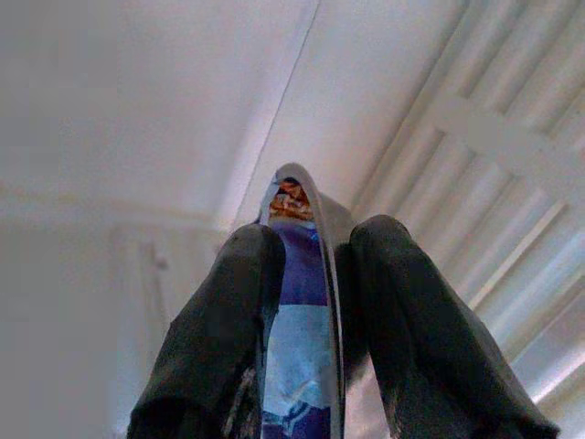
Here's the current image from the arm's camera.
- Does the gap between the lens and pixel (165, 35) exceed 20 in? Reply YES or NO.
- NO
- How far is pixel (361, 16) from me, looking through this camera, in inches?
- about 8.9 in
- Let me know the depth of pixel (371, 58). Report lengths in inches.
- about 9.7 in
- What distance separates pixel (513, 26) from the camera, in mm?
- about 235 mm
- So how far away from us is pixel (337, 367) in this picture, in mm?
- about 75 mm
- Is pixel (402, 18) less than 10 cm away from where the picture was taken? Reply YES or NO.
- NO
